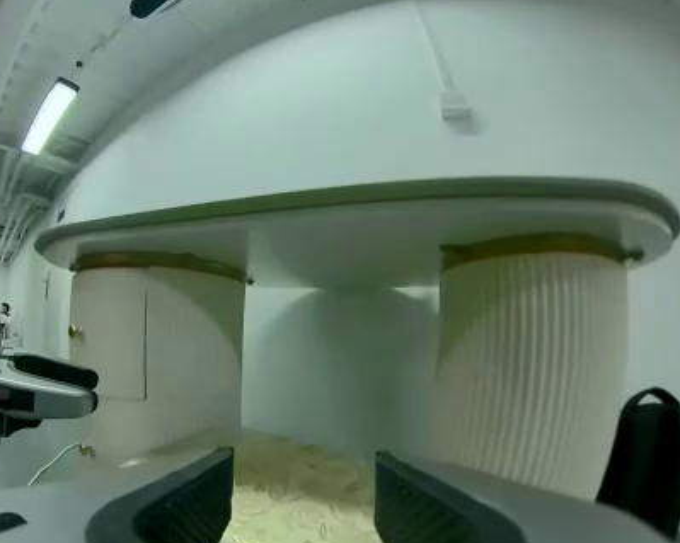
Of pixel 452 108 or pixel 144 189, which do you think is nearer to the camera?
pixel 452 108

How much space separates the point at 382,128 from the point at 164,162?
1.149 m

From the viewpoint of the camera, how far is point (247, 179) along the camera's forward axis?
3.172 ft

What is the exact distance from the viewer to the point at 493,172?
693 mm

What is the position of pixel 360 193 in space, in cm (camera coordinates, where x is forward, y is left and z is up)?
(22.3, -1.8, 6.6)

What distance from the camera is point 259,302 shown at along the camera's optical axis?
2.586 ft

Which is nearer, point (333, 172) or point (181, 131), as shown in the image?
point (333, 172)

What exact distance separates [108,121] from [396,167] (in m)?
2.724

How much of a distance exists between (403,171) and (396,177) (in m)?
0.031

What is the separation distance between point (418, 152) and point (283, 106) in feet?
1.934

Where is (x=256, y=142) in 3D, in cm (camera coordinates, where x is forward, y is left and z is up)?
(99.7, 32.0, 53.6)

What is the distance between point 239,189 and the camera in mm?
970

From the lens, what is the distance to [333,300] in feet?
2.369

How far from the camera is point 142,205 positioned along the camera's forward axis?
1.221 metres

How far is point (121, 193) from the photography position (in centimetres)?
135.7

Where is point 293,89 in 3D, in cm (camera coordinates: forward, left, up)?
(99.7, 16.7, 76.6)

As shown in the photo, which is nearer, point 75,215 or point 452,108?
point 452,108

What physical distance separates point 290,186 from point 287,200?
709mm

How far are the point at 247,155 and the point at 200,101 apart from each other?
656mm

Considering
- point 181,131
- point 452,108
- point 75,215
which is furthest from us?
point 75,215

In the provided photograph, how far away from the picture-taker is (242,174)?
98.3 centimetres

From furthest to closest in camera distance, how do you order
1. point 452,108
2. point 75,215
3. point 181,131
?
point 75,215 > point 181,131 > point 452,108

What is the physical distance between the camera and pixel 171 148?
1222mm
